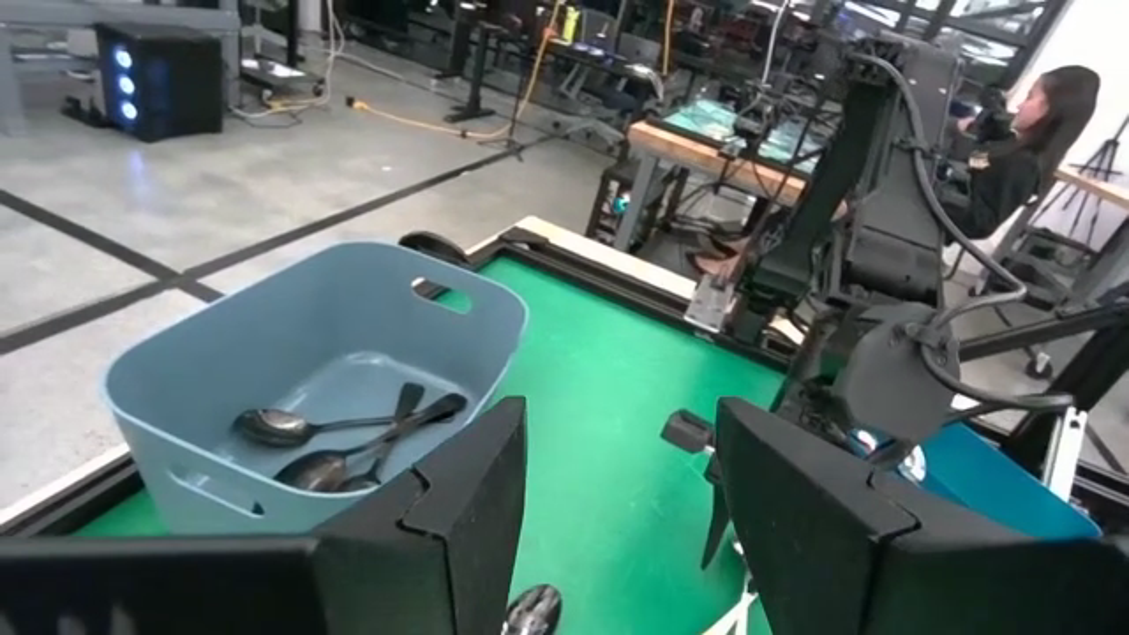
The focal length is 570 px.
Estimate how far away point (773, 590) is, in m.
0.083
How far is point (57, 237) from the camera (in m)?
1.916
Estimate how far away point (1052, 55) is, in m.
4.243
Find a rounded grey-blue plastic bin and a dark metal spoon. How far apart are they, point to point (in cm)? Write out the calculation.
Rounded grey-blue plastic bin: pixel (311, 344), depth ≈ 49.5 cm
Dark metal spoon: pixel (314, 473), depth ≈ 40.5 cm
Difference in the image plane ≈ 9.8 cm
Depth difference = 49.5 - 40.5 = 9.0 cm
Total distance = sqrt(difference in the image plane^2 + depth difference^2) = sqrt(9.8^2 + 9.0^2) = 13.3 cm
